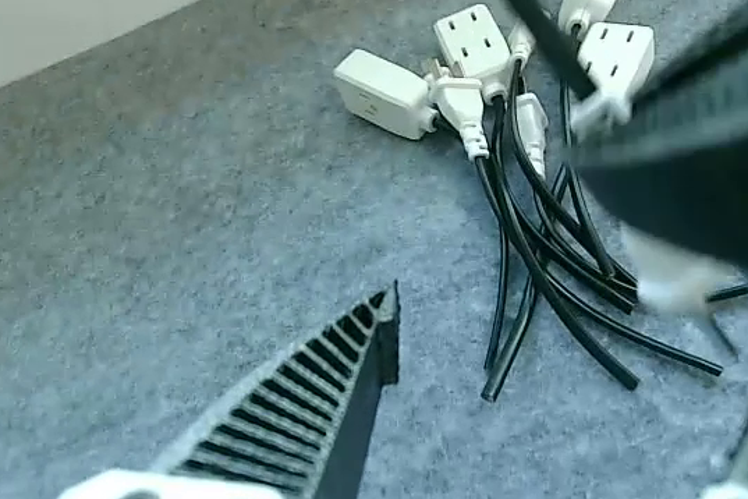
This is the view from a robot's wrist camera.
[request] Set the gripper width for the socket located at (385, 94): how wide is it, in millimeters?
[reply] 31 millimeters
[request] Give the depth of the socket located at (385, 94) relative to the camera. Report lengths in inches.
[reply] 11.6 inches
